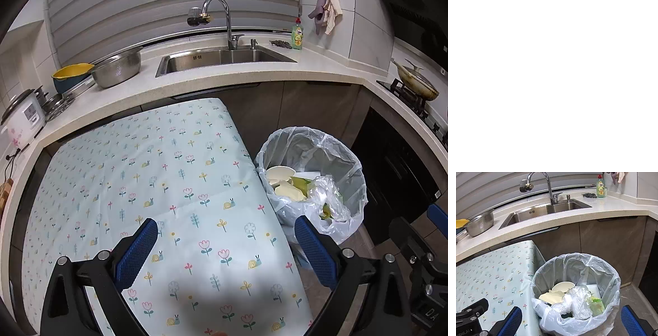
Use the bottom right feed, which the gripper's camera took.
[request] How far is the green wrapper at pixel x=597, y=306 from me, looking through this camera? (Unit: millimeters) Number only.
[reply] 296
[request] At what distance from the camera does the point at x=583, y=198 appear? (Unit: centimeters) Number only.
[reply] 98.8
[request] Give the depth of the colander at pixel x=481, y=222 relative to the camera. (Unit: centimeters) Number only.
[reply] 70.4
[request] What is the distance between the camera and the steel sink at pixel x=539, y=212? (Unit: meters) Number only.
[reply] 1.031
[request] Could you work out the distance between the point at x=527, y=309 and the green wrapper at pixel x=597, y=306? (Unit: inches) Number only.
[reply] 7.2
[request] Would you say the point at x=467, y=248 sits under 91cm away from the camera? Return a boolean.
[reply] true
